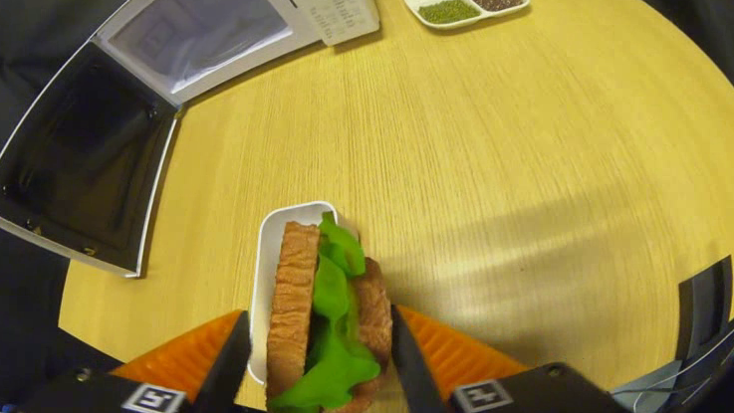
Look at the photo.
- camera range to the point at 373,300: 13.9 centimetres
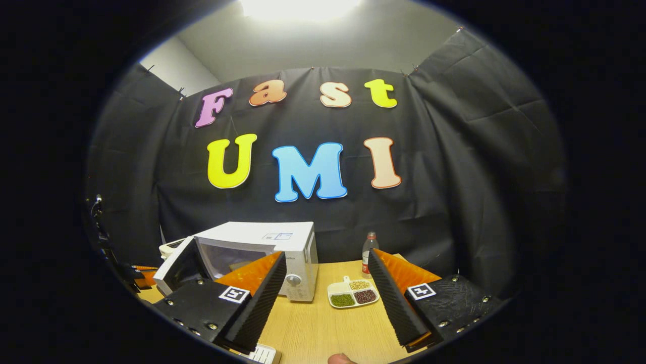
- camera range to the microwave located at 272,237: 46.4 centimetres
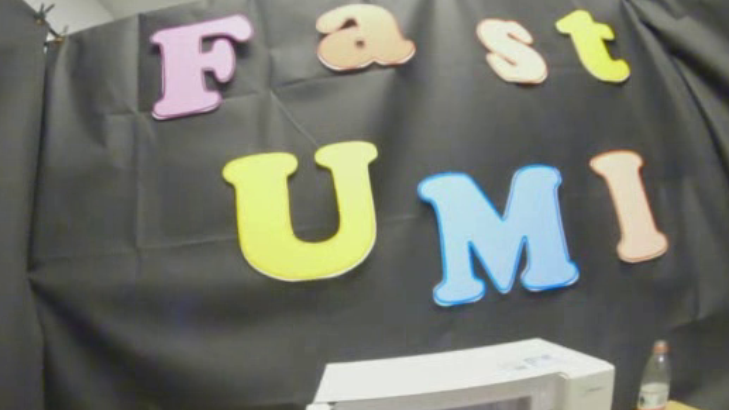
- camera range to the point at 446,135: 109.7 centimetres
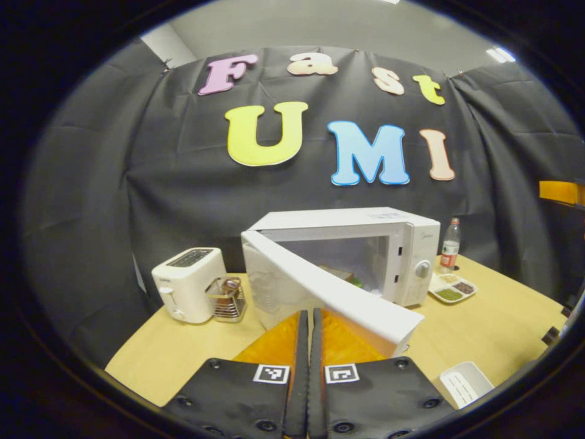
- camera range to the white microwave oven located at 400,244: 39.5 centimetres
